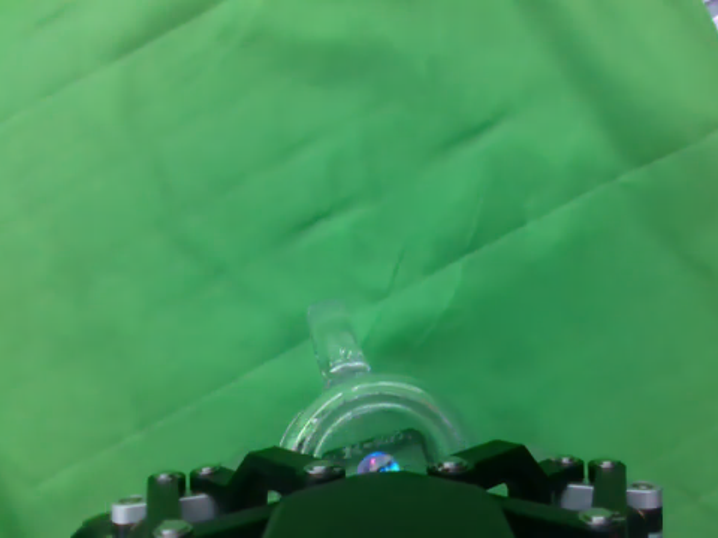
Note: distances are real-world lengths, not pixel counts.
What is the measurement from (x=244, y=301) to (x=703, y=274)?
24.6 cm

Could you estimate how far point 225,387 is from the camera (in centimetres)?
37.1

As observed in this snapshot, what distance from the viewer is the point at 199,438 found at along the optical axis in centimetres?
37.3

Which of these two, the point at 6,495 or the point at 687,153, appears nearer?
the point at 687,153

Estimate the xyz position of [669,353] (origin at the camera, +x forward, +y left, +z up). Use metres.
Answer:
(0.357, -0.167, -0.046)

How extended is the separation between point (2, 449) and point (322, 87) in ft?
0.851

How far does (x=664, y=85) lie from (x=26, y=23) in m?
0.337

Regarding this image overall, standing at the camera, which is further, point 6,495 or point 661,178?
point 6,495

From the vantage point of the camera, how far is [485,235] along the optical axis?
0.360 meters

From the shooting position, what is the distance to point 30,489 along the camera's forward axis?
0.378m

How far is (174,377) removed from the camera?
0.372 meters

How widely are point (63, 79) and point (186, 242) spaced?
0.349 ft

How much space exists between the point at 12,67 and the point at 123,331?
0.150 m

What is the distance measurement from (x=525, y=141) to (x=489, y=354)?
0.117 metres

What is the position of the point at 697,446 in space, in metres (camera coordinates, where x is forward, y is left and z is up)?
(0.359, -0.184, -0.096)

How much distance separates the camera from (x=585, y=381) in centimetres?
36.1

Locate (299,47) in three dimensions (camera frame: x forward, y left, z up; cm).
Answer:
(35.8, 3.1, 11.7)

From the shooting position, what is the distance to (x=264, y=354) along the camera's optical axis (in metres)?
0.370

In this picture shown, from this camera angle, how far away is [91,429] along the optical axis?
376mm

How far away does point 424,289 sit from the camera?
36.3 centimetres
